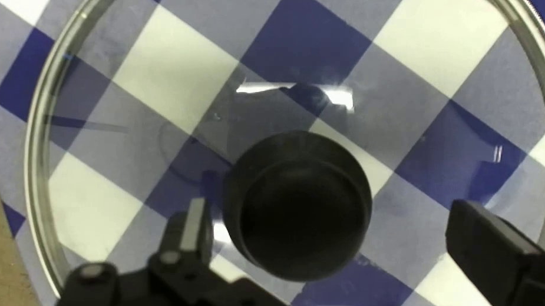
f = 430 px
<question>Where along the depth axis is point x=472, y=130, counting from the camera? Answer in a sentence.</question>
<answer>The distance between the lens and point x=472, y=130 is 20 cm.</answer>
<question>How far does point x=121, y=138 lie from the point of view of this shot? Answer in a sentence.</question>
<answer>Seen from the camera, point x=121, y=138 lies at a depth of 20 cm.</answer>
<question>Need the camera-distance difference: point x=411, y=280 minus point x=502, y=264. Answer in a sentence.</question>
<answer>Point x=411, y=280 sits deeper in the scene than point x=502, y=264, by 9 cm.</answer>
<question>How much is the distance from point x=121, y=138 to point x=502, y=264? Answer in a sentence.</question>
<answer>The distance of point x=121, y=138 from point x=502, y=264 is about 16 cm.</answer>
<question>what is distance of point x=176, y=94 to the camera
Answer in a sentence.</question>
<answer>The camera depth at point x=176, y=94 is 20 cm.</answer>
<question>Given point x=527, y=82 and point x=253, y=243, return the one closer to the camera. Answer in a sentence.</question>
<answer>Between point x=527, y=82 and point x=253, y=243, the one closer to the camera is point x=253, y=243.</answer>
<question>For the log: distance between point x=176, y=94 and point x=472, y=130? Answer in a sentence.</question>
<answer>distance from point x=176, y=94 to point x=472, y=130 is roughly 14 cm</answer>
